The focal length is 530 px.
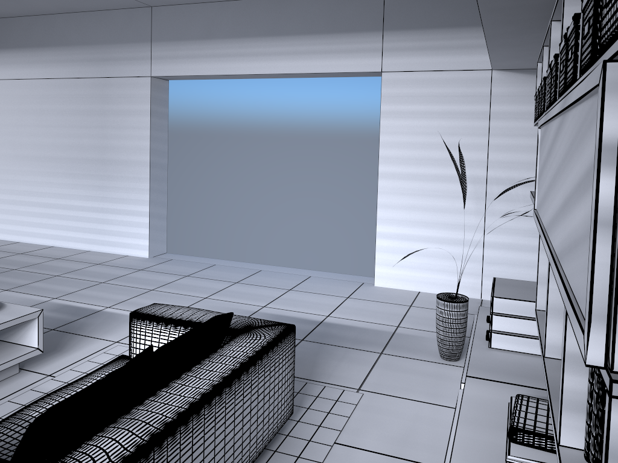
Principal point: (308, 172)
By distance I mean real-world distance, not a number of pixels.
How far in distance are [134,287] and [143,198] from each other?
61.0 inches

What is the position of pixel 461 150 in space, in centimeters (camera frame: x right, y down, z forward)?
(149, -21, 519)

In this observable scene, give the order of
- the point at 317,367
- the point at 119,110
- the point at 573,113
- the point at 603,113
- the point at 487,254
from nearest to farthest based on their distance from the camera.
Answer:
the point at 603,113 < the point at 573,113 < the point at 317,367 < the point at 487,254 < the point at 119,110

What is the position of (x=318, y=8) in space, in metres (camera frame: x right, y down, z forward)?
(0.10, -1.74, 5.64)

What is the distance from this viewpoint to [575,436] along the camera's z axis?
3.99ft

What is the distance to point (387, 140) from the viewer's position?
214 inches

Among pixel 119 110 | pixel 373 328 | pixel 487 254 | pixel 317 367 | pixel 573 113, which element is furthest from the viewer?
pixel 119 110

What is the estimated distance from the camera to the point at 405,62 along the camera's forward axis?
5.35 m

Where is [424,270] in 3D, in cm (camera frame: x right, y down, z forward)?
(117, 100, 537)

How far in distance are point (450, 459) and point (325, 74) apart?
4485 mm

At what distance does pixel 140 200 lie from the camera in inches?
258

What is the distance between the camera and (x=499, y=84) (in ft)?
16.5

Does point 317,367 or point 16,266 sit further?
point 16,266

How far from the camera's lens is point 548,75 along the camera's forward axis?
2.10 m

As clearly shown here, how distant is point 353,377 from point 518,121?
293 cm

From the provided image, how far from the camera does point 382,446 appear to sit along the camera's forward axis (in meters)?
2.62

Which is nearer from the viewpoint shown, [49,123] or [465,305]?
[465,305]

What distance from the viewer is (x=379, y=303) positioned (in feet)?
16.3

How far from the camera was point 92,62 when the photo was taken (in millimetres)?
6731

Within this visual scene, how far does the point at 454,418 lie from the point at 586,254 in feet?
5.16

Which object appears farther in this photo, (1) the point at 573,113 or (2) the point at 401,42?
(2) the point at 401,42

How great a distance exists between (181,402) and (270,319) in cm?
258

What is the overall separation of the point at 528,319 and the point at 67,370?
2.76m
